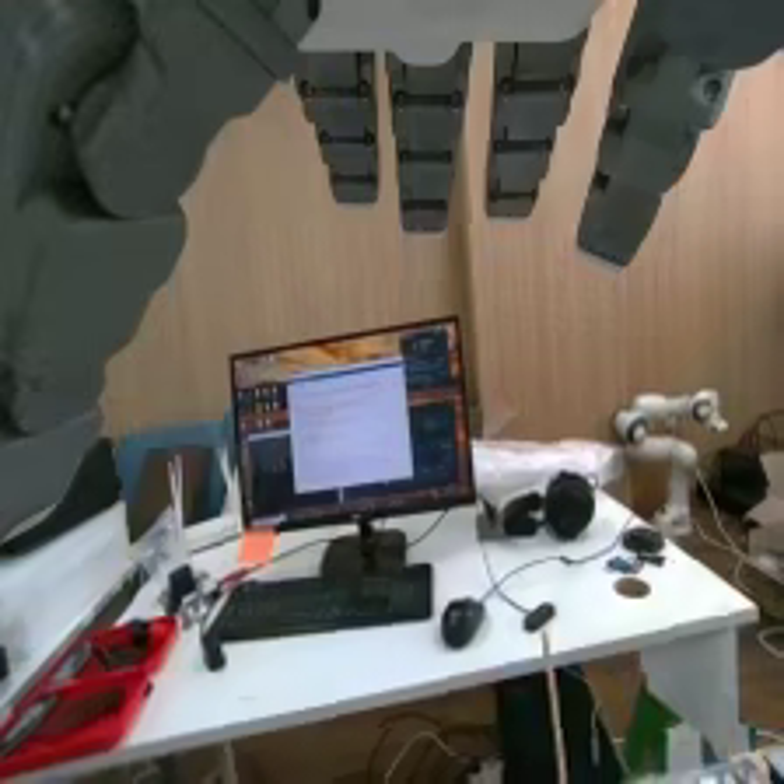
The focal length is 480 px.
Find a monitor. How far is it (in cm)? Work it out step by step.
Pixel: (369, 425)
Edges: (238, 440), (467, 412)
Apparent size = sqrt((467 - 238)**2 + (440 - 412)**2) = 231 px
True size ~ 52.2 cm
Depth = focal length * true size / apparent size = 480 * 52.2 / 231 = 108.5 cm
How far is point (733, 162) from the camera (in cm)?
261.1
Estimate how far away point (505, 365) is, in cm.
253.4
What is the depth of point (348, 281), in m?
2.666
